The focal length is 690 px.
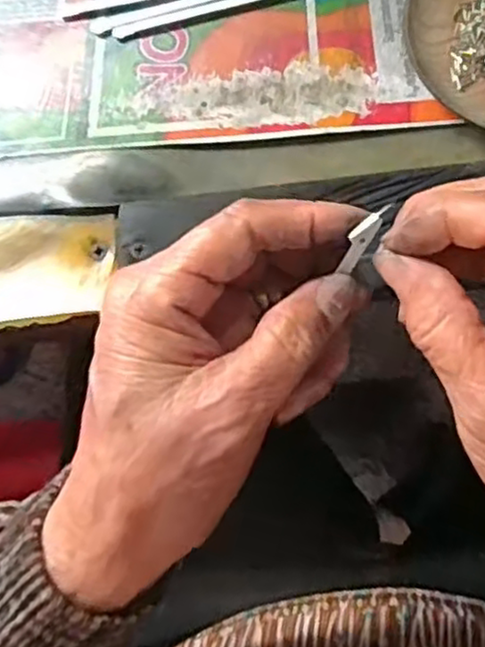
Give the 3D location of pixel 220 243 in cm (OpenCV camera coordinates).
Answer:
(-0.7, -2.6, 21.9)

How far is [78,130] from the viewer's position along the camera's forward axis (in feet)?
1.069

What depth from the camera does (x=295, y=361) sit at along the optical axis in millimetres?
220

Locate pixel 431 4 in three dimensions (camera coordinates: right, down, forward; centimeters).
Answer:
(8.8, -15.1, 29.7)

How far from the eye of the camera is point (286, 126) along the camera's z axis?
0.310 m

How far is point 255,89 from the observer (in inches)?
12.46

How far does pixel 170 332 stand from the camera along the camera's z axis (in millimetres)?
219

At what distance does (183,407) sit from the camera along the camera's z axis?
21.4cm

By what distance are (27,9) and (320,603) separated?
336mm

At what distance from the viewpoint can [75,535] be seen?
223 millimetres

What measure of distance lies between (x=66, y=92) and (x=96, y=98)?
0.015 meters

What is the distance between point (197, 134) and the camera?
0.316m

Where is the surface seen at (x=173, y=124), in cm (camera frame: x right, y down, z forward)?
(-3.3, -9.3, 31.8)

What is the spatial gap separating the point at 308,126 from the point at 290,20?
61 mm

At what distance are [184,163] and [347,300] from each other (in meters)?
0.123

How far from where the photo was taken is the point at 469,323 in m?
0.204
